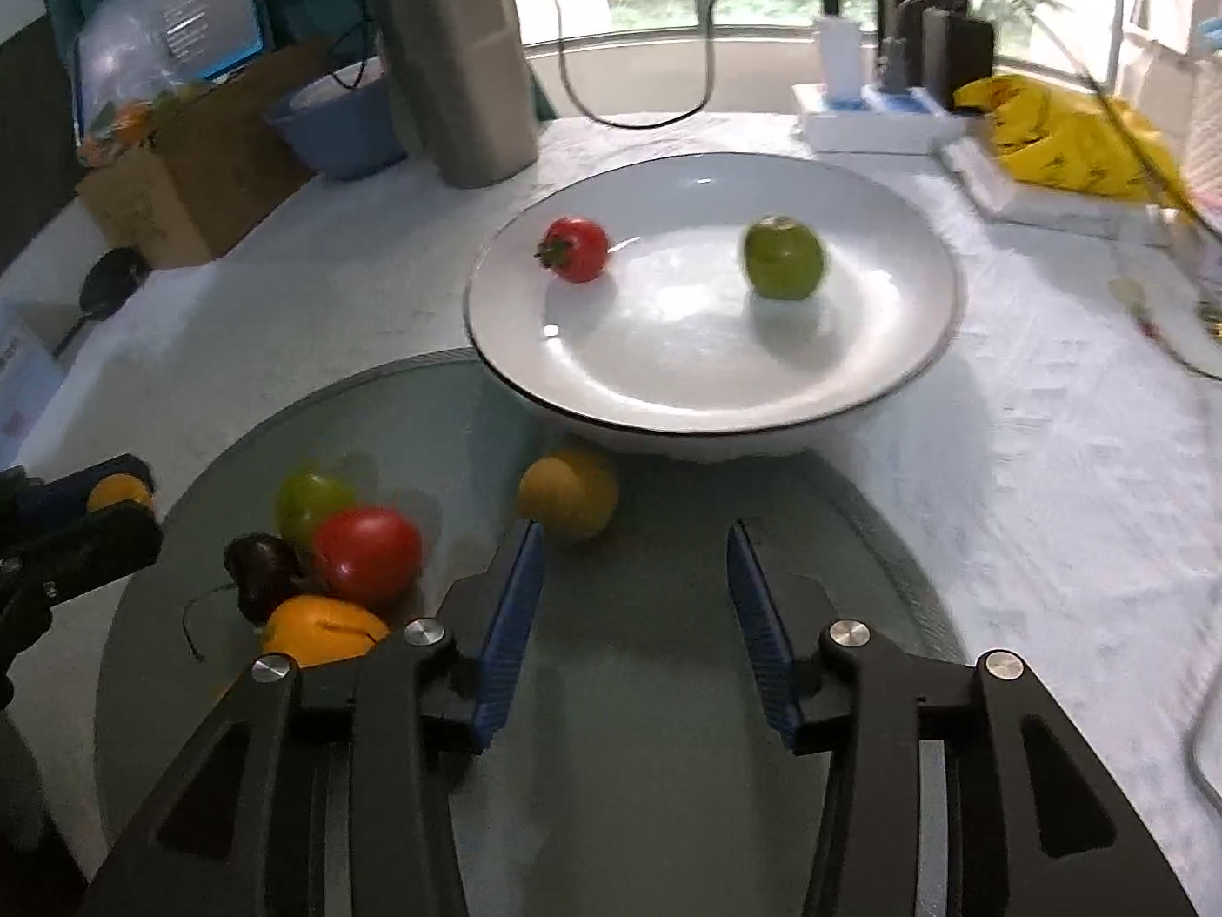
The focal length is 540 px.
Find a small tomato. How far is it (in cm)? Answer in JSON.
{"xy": [574, 249], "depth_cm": 20.9}
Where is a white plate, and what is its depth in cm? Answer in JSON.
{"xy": [903, 275], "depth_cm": 17.6}
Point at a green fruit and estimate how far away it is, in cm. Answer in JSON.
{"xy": [783, 257], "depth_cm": 17.5}
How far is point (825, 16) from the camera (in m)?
0.263
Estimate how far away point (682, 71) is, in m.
1.559
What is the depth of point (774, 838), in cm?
8.4
